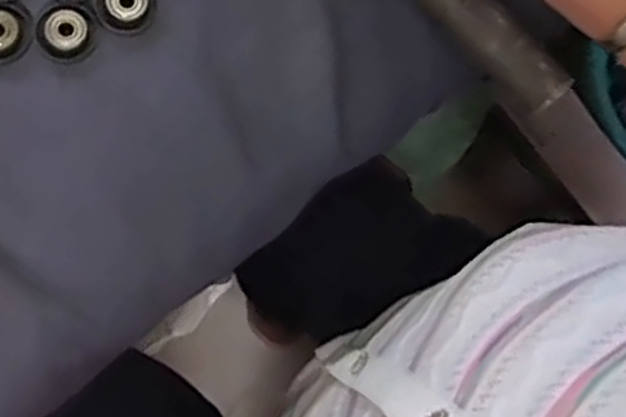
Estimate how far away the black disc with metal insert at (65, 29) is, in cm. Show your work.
Endpoints: (36, 33), (93, 33)
Real size ~ 3.0 cm
Size in pixels = 93 - 36 = 57 px
Focal length ~ 810 px
Depth = focal length * real size / size in pixels = 810 * 3.0 / 57 = 42.6 cm
